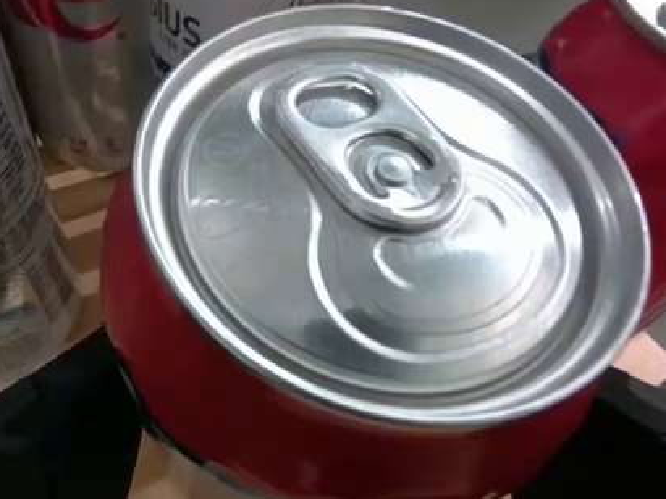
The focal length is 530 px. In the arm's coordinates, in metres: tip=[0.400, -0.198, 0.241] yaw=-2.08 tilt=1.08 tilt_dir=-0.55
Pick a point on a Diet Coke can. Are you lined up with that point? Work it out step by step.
Diet Coke can: pixel (63, 21)
Going straight down, the gripper lands at: (325, 337)
Gap right in the picture: about -0.075 m
Gap up in the picture: about 0.094 m
Picture right, in the arm's axes = (cos(yaw), sin(yaw)) = (cos(-2.08), sin(-2.08)) = (-0.487, -0.873)
Picture up, in the arm's axes = (-sin(yaw), cos(yaw)) = (0.873, -0.487)
Move = gap right * picture right + gap up * picture up = -0.075 * (-0.487, -0.873) + 0.094 * (0.873, -0.487) = (0.119, 0.020) m
Target = tip + move = (0.400, -0.198) + (0.119, 0.020) = (0.519, -0.178) m
Length of the move = sqrt(0.119^2 + 0.020^2) = 0.121 m
Lined up (within 0.02 m)? 0.121 >= 0.02, so no
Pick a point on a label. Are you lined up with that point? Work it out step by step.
Label: pixel (204, 0)
Going straight down, the gripper lands at: (325, 337)
Gap right in the picture: about -0.030 m
Gap up in the picture: about 0.051 m
Picture right, in the arm's axes = (cos(yaw), sin(yaw)) = (cos(-2.08), sin(-2.08)) = (-0.487, -0.873)
Picture up, in the arm's axes = (-sin(yaw), cos(yaw)) = (0.873, -0.487)
Move = gap right * picture right + gap up * picture up = -0.030 * (-0.487, -0.873) + 0.051 * (0.873, -0.487) = (0.059, 0.001) m
Target = tip + move = (0.400, -0.198) + (0.059, 0.001) = (0.459, -0.197) m
Length of the move = sqrt(0.059^2 + 0.001^2) = 0.059 m
Lined up (within 0.02 m)? 0.059 >= 0.02, so no
